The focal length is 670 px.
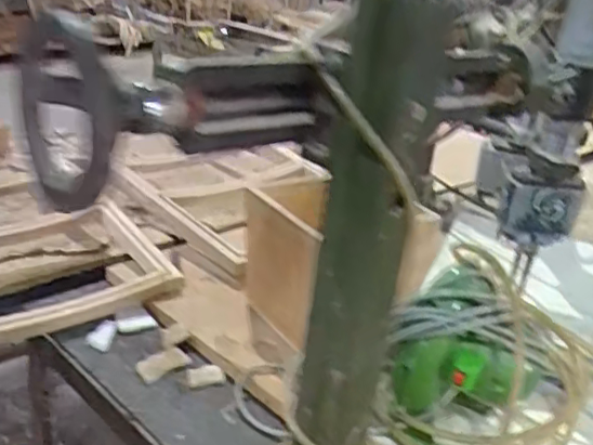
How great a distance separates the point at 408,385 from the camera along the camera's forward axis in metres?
0.868

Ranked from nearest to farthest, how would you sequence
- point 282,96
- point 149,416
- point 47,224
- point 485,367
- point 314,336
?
point 282,96 → point 314,336 → point 485,367 → point 149,416 → point 47,224

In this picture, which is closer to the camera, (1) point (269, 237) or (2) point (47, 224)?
(1) point (269, 237)

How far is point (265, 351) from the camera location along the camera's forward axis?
110.8 centimetres

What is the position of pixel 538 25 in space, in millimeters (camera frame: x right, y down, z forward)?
(392, -319, 1097)

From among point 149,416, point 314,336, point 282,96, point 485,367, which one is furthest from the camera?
point 149,416

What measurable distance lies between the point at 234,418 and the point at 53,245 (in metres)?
0.617

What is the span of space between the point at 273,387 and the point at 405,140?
54.5cm

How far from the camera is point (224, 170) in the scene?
1.837 metres

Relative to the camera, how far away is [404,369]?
0.859 m

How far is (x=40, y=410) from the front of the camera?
4.311ft

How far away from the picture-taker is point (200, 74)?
57.0 centimetres

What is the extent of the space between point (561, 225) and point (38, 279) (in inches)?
38.65

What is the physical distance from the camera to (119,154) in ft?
5.759

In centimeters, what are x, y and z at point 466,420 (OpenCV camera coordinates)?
(24.6, 28.6, 97.1)

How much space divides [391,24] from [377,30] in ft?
0.048

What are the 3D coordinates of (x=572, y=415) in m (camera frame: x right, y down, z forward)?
(0.368, 0.257, 0.900)

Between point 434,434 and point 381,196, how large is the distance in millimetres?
400

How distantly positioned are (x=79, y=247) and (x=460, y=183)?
1.358 metres

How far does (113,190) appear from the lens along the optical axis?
1.519 meters

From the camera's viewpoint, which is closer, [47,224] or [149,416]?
[149,416]

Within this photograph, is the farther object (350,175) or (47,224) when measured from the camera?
(47,224)

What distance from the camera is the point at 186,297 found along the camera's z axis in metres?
1.258
